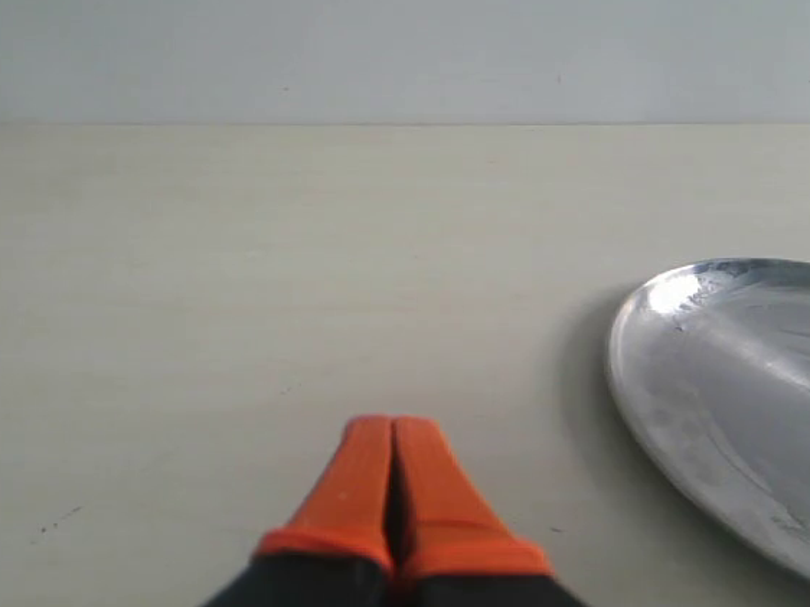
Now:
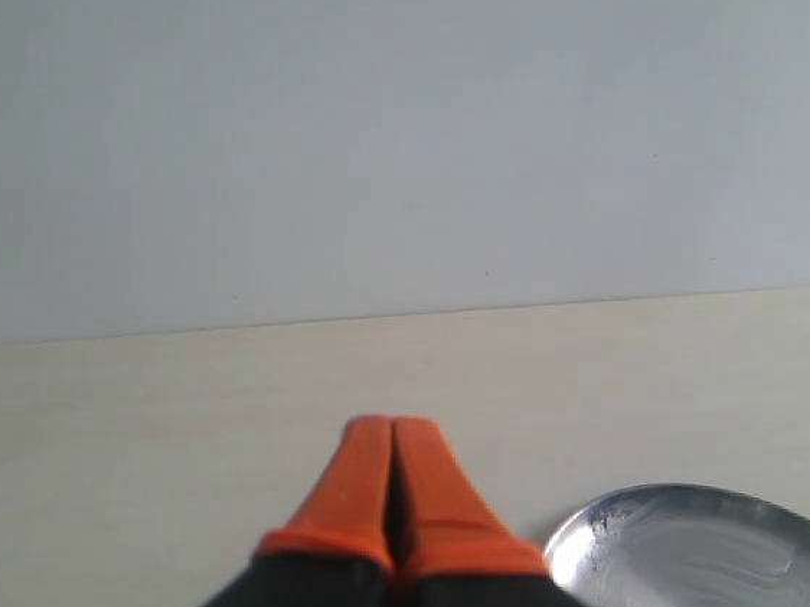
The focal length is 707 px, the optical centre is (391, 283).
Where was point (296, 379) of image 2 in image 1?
[351, 165]
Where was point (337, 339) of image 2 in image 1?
[396, 137]
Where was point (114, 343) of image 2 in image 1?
[161, 127]
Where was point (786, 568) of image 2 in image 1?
out of view
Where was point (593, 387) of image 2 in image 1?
[678, 188]
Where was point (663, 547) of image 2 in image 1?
[760, 315]
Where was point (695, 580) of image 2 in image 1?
[797, 344]
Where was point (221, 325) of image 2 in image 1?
[272, 118]
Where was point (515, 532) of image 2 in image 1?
[590, 295]
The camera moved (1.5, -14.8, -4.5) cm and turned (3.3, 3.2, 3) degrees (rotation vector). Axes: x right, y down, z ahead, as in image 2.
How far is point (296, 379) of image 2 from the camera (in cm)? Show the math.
Match in image 1: (351, 165)
Lens distortion: small
Corrected for the turn = (351, 165) rotated by (-3.3, -3.2, -3) degrees = (307, 209)
Shift in y = 209 - 379 = -170 px
Pixels from centre = 209 - 283 = -74 px
Depth = (focal length * move down - pixels from centre * move ahead) / shift = (707 * (-14.8) - (-74) * (-4.5)) / (-170) = (-10463.6 - 333) / (-170) = -10796.6 / (-170) = 63.5 cm
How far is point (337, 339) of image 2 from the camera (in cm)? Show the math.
Match in image 1: (396, 137)
Lens distortion: small
Corrected for the turn = (396, 137) rotated by (-3.3, -3.2, -3) degrees = (350, 180)
Shift in y = 180 - 339 = -159 px
Pixels from centre = 180 - 283 = -103 px
Depth = (focal length * move down - pixels from centre * move ahead) / shift = (707 * (-14.8) - (-103) * (-4.5)) / (-159) = (-10463.6 - 463.5) / (-159) = -10927.1 / (-159) = 68.7 cm
